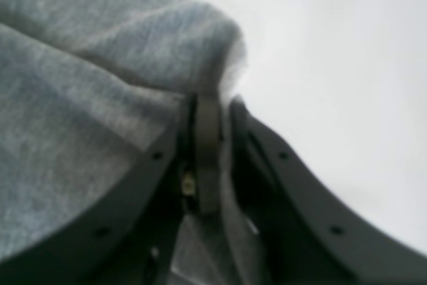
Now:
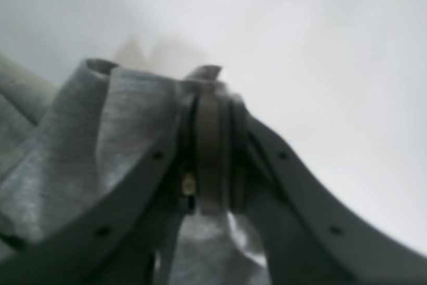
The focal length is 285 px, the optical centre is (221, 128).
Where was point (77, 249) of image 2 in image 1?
on the gripper
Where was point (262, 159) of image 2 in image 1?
on the gripper
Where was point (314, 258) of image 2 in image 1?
on the gripper
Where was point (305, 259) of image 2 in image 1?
on the gripper
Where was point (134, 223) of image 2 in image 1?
on the gripper
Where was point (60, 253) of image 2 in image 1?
on the gripper
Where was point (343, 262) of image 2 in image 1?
on the gripper
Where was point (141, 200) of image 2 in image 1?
on the gripper
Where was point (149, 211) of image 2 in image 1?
on the gripper
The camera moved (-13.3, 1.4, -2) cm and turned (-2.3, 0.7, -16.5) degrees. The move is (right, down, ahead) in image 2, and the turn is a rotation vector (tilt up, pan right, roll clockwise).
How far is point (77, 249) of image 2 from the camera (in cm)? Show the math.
Match in image 1: it moves with the camera, so can't triangulate
Estimated depth ≈ 5.4 cm
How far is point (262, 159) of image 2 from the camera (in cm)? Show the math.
Match in image 1: it moves with the camera, so can't triangulate
Estimated depth ≈ 8.6 cm
